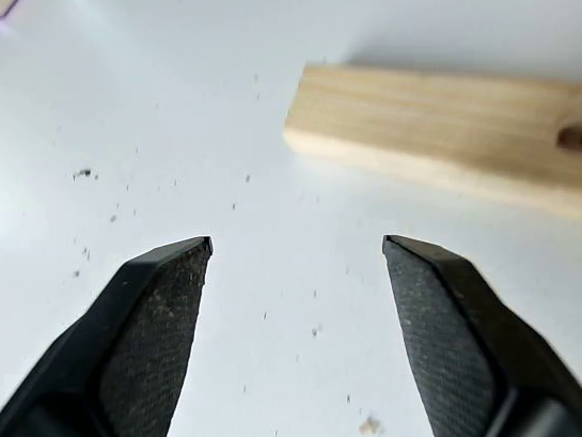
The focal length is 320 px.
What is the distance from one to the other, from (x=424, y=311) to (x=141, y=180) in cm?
17.1

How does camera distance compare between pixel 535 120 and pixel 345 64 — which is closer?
pixel 535 120

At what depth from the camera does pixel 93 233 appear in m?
0.188

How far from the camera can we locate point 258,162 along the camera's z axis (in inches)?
6.29

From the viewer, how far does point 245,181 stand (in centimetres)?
15.9

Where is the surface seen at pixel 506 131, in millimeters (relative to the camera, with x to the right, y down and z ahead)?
(72, -29, 111)

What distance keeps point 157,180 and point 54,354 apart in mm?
142

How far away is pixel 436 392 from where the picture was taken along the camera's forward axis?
0.225ft

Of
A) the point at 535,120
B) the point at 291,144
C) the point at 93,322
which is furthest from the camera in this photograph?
the point at 291,144

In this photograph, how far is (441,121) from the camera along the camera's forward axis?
121mm

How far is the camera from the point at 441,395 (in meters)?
0.066

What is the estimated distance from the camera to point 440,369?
0.218ft

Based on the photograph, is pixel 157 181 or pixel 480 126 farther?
pixel 157 181

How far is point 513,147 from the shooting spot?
0.355 feet

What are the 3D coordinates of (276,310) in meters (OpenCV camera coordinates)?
(-0.006, 0.037, 0.128)

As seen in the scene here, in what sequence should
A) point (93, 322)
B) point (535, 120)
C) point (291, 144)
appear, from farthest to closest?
point (291, 144)
point (535, 120)
point (93, 322)

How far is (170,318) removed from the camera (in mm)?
72

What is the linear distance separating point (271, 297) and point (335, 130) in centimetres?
7.4

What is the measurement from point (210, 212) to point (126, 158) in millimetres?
84

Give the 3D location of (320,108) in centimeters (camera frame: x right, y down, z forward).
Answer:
(1.3, -4.9, 14.5)

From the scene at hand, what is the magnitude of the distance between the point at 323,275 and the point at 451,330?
0.217 ft

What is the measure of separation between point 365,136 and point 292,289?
0.068 meters

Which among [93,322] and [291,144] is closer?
[93,322]
